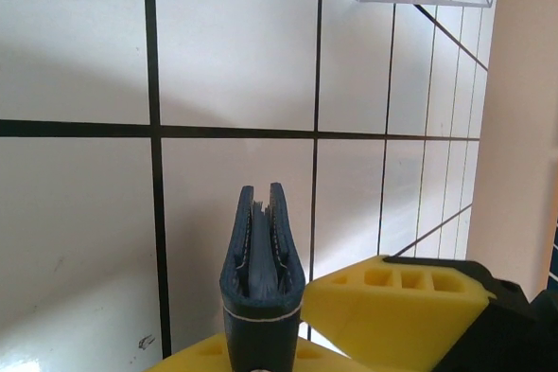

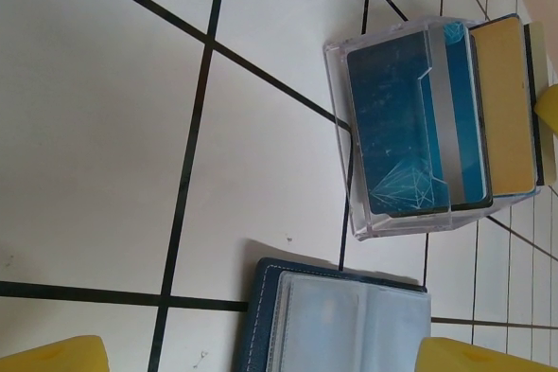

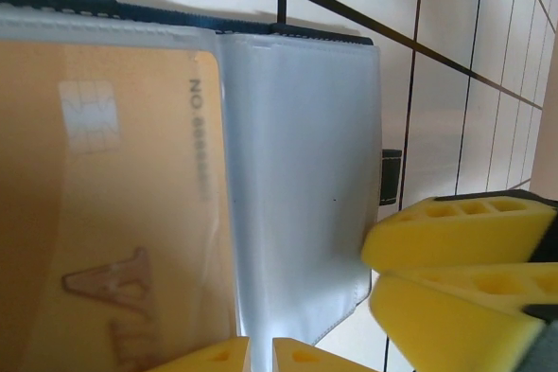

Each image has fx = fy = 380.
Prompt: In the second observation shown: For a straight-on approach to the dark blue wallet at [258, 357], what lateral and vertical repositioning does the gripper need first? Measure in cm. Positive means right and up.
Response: -0.1, -4.3

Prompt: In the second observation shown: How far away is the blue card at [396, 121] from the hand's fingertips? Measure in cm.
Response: 14.5

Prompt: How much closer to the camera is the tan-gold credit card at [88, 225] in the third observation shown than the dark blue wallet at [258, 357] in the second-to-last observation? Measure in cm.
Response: 7.8

